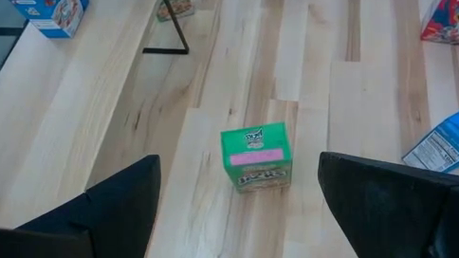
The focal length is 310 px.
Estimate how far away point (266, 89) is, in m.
0.497
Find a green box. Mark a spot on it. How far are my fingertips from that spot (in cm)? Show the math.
Where the fingertips would meet: at (238, 168), depth ≈ 11.0 cm
Green box: at (255, 158), depth ≈ 32.0 cm
Forward = object depth - fingertip depth = 32.0 - 11.0 = 21.0 cm
Right of the fingertips ≈ 3.7 cm
Down from the fingertips ≈ 2.7 cm
Distance = √(forward² + right² + down²) = √(21.0² + 3.7² + 2.7²) = 21.5 cm
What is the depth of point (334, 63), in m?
0.495
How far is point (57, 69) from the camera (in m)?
0.399
